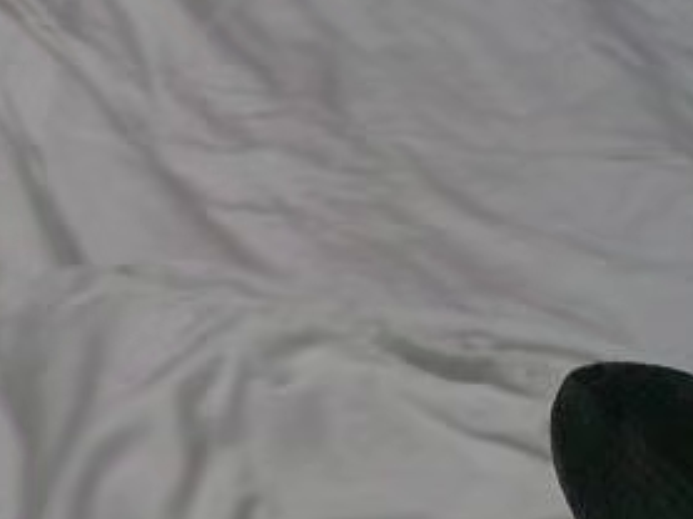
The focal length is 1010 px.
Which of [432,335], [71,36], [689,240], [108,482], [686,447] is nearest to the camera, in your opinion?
[686,447]

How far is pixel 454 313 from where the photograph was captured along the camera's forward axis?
0.454 m

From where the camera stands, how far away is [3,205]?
1.616 feet

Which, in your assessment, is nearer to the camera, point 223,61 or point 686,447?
point 686,447

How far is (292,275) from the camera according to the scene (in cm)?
46.9

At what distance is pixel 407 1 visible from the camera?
0.666 metres

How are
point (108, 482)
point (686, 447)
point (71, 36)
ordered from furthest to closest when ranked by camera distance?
point (71, 36) > point (108, 482) > point (686, 447)

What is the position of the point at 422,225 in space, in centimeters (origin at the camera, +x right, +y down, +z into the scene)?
(3.6, -1.6, 50.6)

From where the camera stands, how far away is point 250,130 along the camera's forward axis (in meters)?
0.559

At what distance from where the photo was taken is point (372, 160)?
0.547 metres

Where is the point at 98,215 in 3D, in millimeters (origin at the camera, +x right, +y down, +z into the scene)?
(-123, -22, 488)

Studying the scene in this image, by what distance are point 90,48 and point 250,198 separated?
171mm

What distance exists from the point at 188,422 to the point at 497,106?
32.8 cm

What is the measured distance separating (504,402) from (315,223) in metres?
0.169

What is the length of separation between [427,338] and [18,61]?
33.6 centimetres

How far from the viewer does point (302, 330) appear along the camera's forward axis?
374 mm

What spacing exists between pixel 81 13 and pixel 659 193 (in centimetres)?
36.3

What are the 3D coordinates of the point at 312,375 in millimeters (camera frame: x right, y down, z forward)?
(-13, 41, 355)

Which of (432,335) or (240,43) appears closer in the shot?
(432,335)

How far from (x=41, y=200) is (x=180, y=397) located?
208mm

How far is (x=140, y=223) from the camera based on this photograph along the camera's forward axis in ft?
1.594

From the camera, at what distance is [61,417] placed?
0.324 meters
